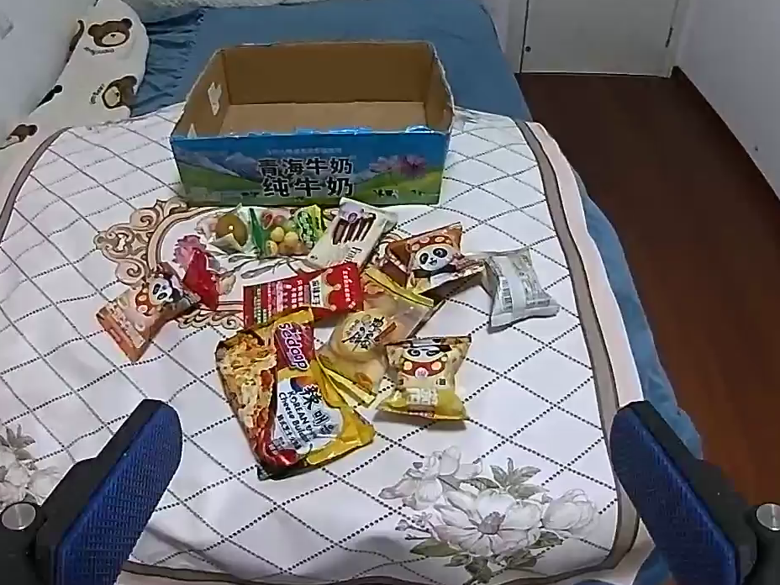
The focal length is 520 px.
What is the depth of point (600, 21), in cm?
207.4
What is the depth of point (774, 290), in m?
1.37
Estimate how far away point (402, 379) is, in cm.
34.1
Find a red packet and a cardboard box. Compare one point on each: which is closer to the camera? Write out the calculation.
Red packet: at (330, 289), depth ≈ 39.2 cm
Cardboard box: at (345, 115), depth ≈ 59.7 cm
Depths: 39.2 < 59.7
Closer: red packet
